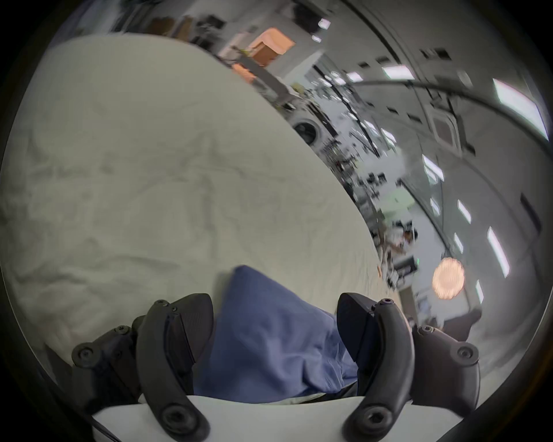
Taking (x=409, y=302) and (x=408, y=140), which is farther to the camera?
(x=408, y=140)

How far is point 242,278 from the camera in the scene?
0.15 metres

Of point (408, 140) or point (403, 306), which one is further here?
point (408, 140)

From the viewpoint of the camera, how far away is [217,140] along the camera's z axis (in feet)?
0.81

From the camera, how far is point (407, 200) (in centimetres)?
446.8

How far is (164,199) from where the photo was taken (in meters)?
0.14

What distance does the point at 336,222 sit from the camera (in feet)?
1.77

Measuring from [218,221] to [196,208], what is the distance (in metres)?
0.03

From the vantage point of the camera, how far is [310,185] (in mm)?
505

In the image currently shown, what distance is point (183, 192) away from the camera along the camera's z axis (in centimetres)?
15.9

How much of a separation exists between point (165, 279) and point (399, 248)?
280.1 cm

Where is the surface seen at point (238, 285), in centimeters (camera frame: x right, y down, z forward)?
(-3.7, 6.2, 14.8)

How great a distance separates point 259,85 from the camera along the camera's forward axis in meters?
4.88

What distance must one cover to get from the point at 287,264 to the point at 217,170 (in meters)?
0.17

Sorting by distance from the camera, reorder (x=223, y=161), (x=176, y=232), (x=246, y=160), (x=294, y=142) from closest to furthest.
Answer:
(x=176, y=232) < (x=223, y=161) < (x=246, y=160) < (x=294, y=142)

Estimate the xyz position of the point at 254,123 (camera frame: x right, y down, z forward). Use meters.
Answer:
(-0.065, -0.290, 0.424)

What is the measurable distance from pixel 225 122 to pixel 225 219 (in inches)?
9.64
